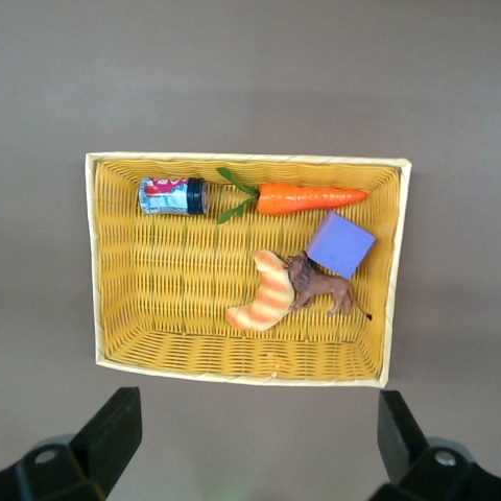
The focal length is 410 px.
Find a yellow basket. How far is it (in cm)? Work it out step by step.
Position in the image: (170, 271)
Edges: (92, 265), (396, 273)
Size in pixels = √((396 - 92)² + (273 - 265)²) = 304 px
Physical size ≈ 37.8 cm
Depth = focal length × physical size / size in pixels = 410 × 37.8 / 304 = 51.0 cm
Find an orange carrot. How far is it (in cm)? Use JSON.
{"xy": [275, 198], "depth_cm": 50.9}
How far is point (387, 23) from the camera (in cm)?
50.2
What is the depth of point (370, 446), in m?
0.610
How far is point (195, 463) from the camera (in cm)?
62.5
